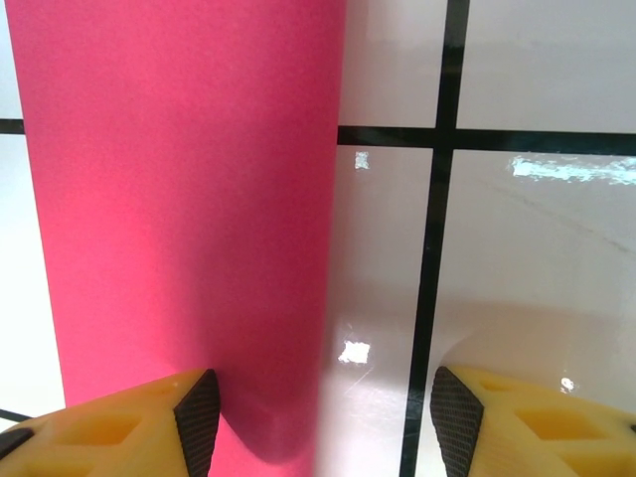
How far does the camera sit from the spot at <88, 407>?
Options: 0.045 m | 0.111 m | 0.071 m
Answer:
0.071 m
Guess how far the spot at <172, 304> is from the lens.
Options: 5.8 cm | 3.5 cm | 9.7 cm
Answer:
9.7 cm
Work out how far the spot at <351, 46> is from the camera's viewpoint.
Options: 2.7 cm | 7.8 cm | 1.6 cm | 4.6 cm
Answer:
7.8 cm
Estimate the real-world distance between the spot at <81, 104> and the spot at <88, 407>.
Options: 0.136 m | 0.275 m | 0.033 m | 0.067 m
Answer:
0.067 m
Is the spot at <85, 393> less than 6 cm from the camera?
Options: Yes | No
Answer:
No
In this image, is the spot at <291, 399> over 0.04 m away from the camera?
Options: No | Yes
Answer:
Yes
